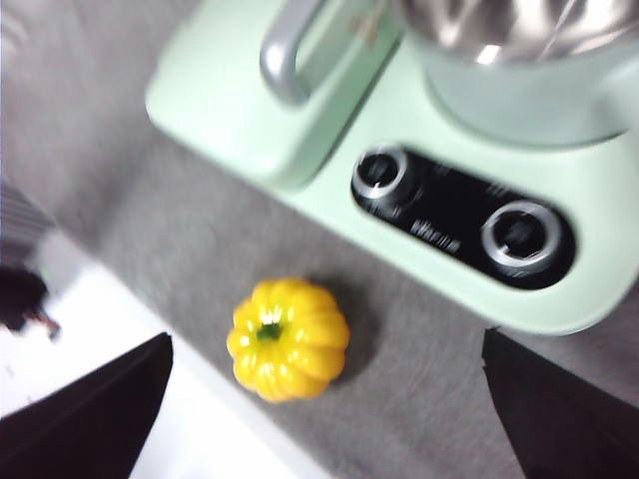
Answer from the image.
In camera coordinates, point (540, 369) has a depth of 4in.
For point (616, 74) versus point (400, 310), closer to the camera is point (616, 74).
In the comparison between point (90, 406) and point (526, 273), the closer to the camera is point (90, 406).
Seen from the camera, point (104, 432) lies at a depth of 4in.
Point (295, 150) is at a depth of 11in.
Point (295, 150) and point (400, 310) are 5in apart.
